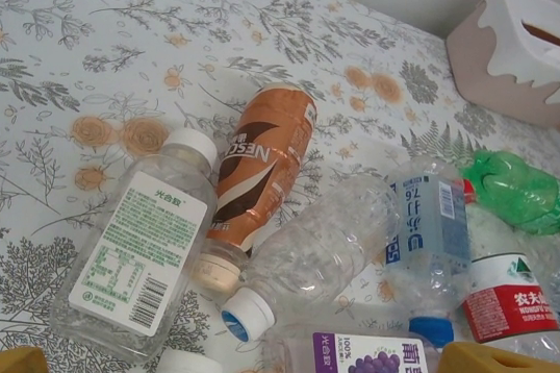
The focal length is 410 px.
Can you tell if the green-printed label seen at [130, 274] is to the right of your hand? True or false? False.
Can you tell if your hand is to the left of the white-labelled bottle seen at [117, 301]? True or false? False.
